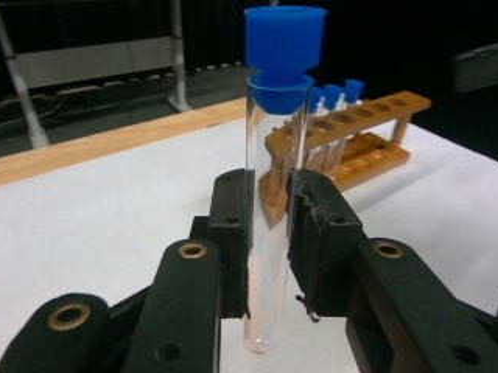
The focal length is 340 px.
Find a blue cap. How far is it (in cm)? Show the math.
Pixel: (282, 27)
Edge pixels: (246, 59), (318, 59)
Span in pixels = 318 - 246 = 72 px
Real span ≈ 1.3 cm
Depth = focal length · real span / span in pixels = 340 · 1.3 / 72 = 6.1 cm
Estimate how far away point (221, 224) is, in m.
0.075
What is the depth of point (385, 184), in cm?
40.0
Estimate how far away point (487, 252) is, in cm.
32.0
